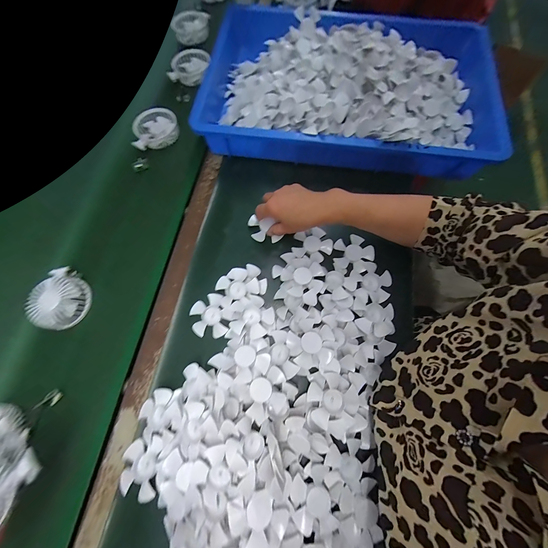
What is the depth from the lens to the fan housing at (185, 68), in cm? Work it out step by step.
Edges: (197, 48), (185, 86)
Physical size across the view ≈ 9.7 cm
Size in the image = √((197 − 185)² + (86 − 48)²) = 40 px
Focal length ≈ 240 px
Distance from the camera = focal length × physical size / size in the image = 240 × 9.7 / 40 = 58.2 cm
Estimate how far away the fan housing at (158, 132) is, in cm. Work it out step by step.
Edges: (131, 129), (179, 129)
Physical size across the view ≈ 10.6 cm
Size in the image = 179 − 131 = 48 px
Distance from the camera = focal length × physical size / size in the image = 240 × 10.6 / 48 = 53.0 cm
